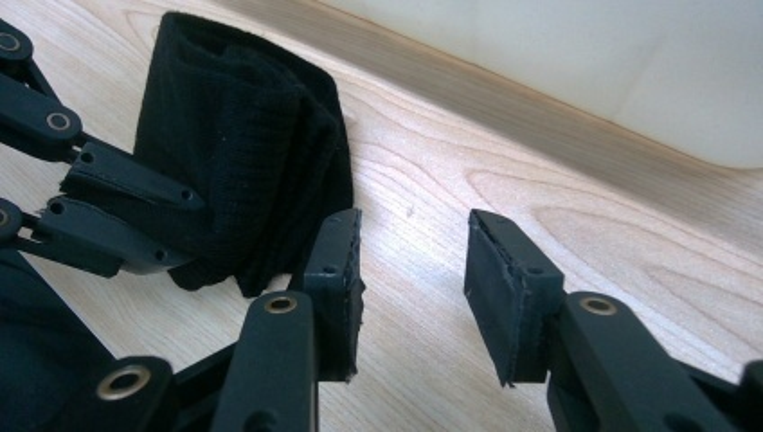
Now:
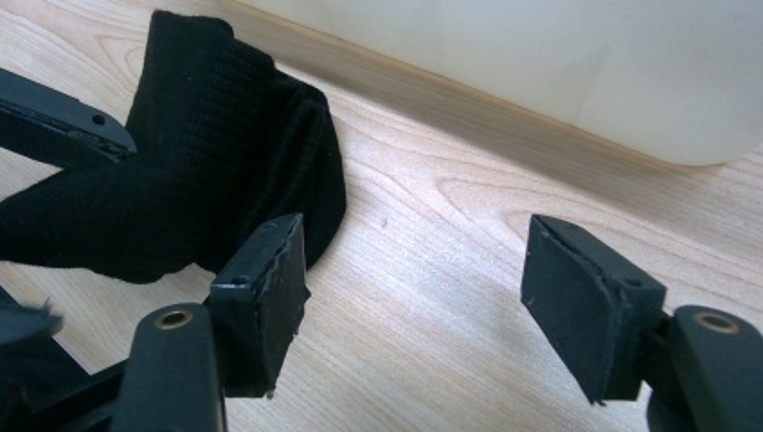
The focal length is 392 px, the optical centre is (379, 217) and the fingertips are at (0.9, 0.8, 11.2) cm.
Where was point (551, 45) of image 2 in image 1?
[599, 36]
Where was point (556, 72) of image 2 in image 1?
[601, 65]
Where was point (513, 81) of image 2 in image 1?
[552, 73]
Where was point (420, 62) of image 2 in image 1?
[453, 49]
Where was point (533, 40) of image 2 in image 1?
[580, 29]
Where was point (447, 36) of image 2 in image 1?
[486, 23]
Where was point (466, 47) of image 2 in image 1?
[506, 35]
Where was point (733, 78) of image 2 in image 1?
out of view
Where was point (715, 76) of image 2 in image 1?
out of view
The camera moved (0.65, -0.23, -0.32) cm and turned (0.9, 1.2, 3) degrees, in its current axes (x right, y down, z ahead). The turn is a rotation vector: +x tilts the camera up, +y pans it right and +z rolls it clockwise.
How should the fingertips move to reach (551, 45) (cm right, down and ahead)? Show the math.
Same point in image 1: (599, 36)
Lens distortion: small
Corrected for the turn = (599, 36) rotated by (-0.9, -1.2, -3) degrees = (577, 35)
Parallax in x = 577 − 551 = 26 px
Pixels from centre = 577 − 379 = 198 px
Depth = (focal length × move right − pixels from centre × move ahead) / parallax = (392 × 0.65 − 198 × (-0.32)) / 26 = (254.8 − (-63.36)) / 26 = 318.16 / 26 = 12.2 cm
Right of the camera = (x − centre x) × depth / focal length = (551 − 379) × 12.2 / 392 = 5.4 cm
Down from the camera = (y − centre y) × depth / focal length = (45 − 217) × 12.2 / 392 = -5.4 cm
Offset = (right, down, depth) − fingertips = (5.4, -5.4, 12.2) − (0.9, 0.8, 11.2) = (4.5, -6.2, 1.0) cm
Between the fingers? no
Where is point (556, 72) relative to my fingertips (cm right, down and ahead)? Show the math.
Same point in image 1: (601, 65)
Lens distortion: small
Corrected for the turn = (601, 65) rotated by (-0.9, -1.2, -3) degrees = (581, 63)
Parallax in x = 581 − 556 = 25 px
Pixels from centre = 581 − 379 = 202 px
Depth = (focal length × move right − pixels from centre × move ahead) / parallax = (392 × 0.65 − 202 × (-0.32)) / 25 = (254.8 − (-64.64)) / 25 = 319.44 / 25 = 12.8 cm
Right of the camera = (x − centre x) × depth / focal length = (556 − 379) × 12.8 / 392 = 5.8 cm
Down from the camera = (y − centre y) × depth / focal length = (72 − 217) × 12.8 / 392 = -4.7 cm
Offset = (right, down, depth) − fingertips = (5.8, -4.7, 12.8) − (0.9, 0.8, 11.2) = (4.9, -5.5, 1.6) cm
Between the fingers? no
